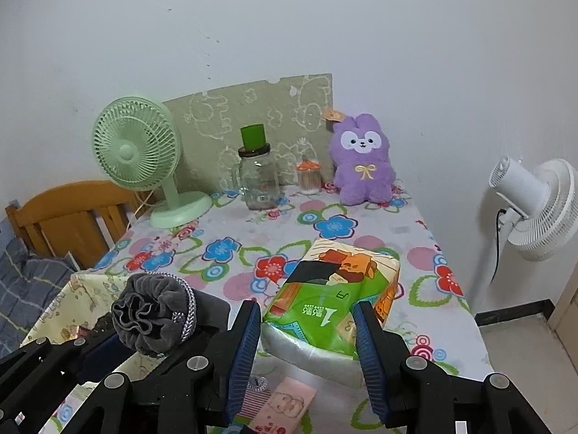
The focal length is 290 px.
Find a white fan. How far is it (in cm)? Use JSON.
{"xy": [547, 197], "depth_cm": 50.9}
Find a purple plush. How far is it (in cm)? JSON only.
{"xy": [358, 146], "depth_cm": 59.5}
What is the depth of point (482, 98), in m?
0.591
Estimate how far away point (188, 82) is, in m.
0.611
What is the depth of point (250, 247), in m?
0.517
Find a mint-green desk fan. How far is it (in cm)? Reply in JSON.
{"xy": [135, 132], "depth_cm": 46.2}
